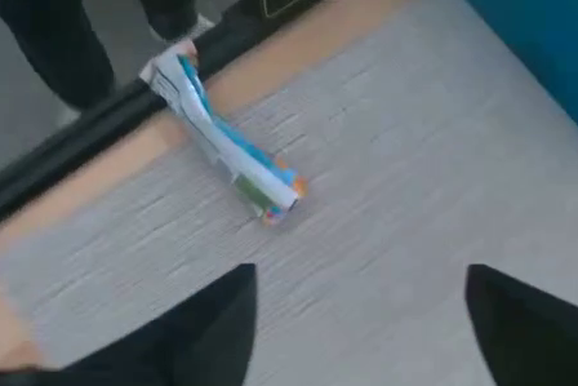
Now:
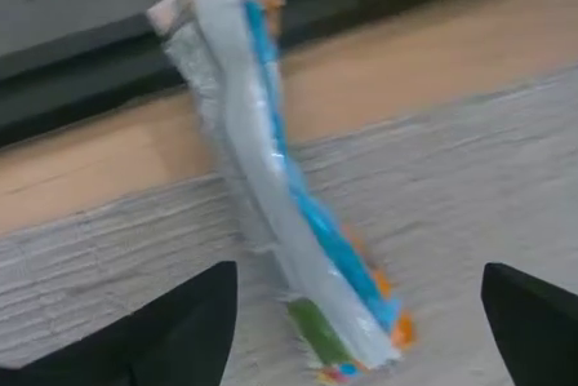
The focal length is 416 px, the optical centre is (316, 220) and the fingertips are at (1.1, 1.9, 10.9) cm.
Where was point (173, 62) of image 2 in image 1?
[157, 93]
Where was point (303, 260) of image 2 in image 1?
[233, 156]
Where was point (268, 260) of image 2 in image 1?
[219, 165]
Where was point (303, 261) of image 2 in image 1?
[233, 156]
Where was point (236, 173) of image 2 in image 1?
[194, 129]
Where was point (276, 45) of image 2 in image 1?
[196, 70]
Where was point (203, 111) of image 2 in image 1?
[174, 108]
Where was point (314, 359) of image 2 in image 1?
[258, 210]
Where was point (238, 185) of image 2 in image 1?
[196, 134]
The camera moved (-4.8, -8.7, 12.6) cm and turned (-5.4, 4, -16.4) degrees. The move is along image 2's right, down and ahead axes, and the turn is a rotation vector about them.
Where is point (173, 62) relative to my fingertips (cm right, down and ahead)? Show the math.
Same point in image 1: (157, 93)
Lens distortion: small
Without the rotation = (157, 93) rotated by (5.4, -4, 16.4) degrees = (168, -2)
Shift in y = -2 - 62 = -64 px
Pixels from centre = -2 - 220 = -222 px
Depth = (focal length * move down - pixels from centre * move ahead) / shift = (416 * (-8.7) - (-222) * 12.6) / (-64) = (-3619.2 - (-2797.2)) / (-64) = -822 / (-64) = 12.8 cm
Right of the camera = (x - centre x) * depth / focal length = (173 - 316) * 12.8 / 416 = -4.4 cm
Down from the camera = (y - centre y) * depth / focal length = (62 - 220) * 12.8 / 416 = -4.9 cm
From the fingertips = (right, down, depth) - fingertips = (-4.4, -4.9, 12.8) - (1.1, 1.9, 10.9) = (-5.5, -6.8, 1.9) cm
Between the fingers? no
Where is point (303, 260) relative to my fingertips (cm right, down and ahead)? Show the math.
Same point in image 1: (233, 156)
Lens distortion: small
Without the rotation = (233, 156) rotated by (5.4, -4, 16.4) degrees = (229, 88)
Shift in y = 88 - 260 = -172 px
Pixels from centre = 88 - 220 = -132 px
Depth = (focal length * move down - pixels from centre * move ahead) / shift = (416 * (-8.7) - (-132) * 12.6) / (-172) = (-3619.2 - (-1663.2)) / (-172) = -1956 / (-172) = 11.4 cm
Right of the camera = (x - centre x) * depth / focal length = (303 - 316) * 11.4 / 416 = -0.4 cm
Down from the camera = (y - centre y) * depth / focal length = (260 - 220) * 11.4 / 416 = 1.1 cm
From the fingertips = (right, down, depth) - fingertips = (-0.4, 1.1, 11.4) - (1.1, 1.9, 10.9) = (-1.5, -0.8, 0.5) cm
Between the fingers? maybe
